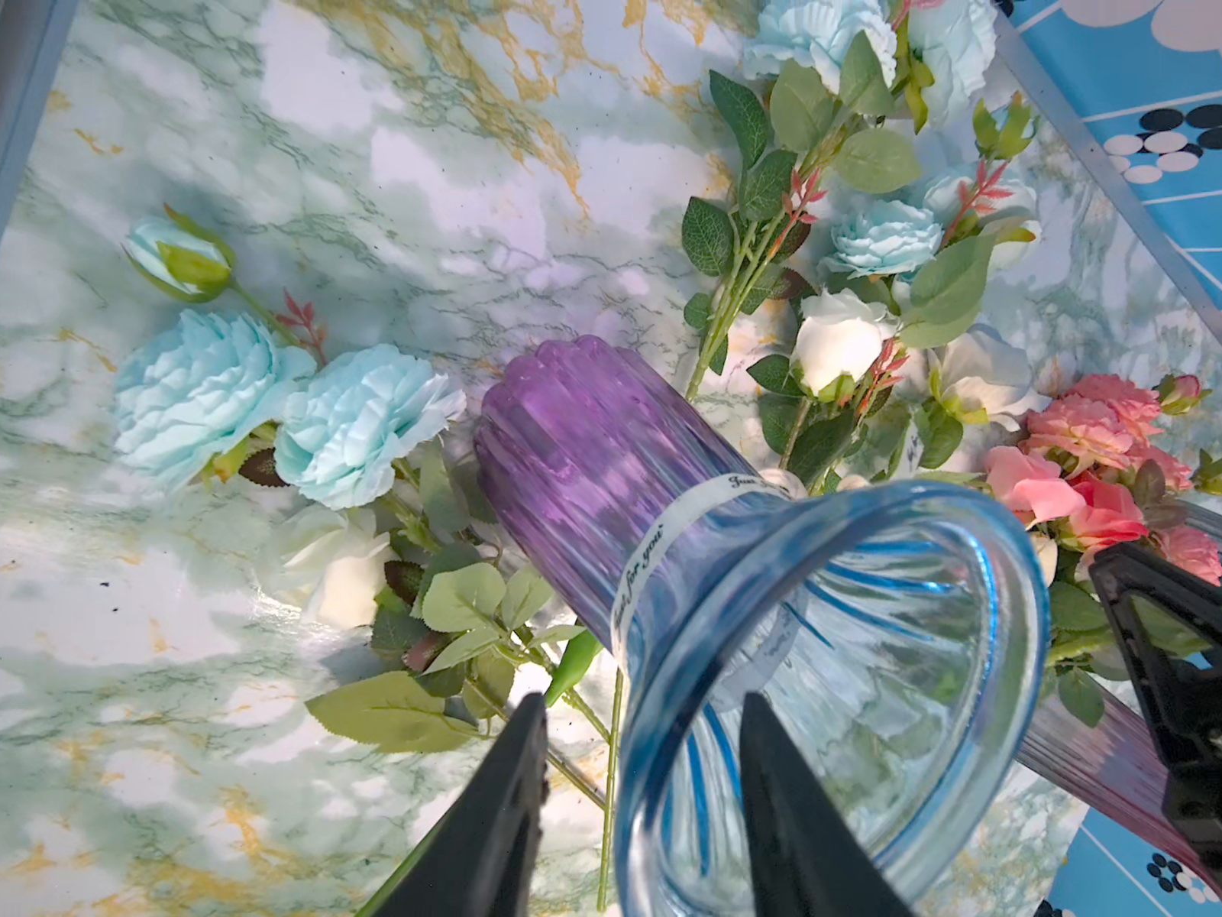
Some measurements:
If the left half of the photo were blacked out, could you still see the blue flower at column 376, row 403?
no
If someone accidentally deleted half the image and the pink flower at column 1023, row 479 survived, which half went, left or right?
left
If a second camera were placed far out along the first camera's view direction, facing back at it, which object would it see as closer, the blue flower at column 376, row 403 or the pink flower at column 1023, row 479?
the pink flower
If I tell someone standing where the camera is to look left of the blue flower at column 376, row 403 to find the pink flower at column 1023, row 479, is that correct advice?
no
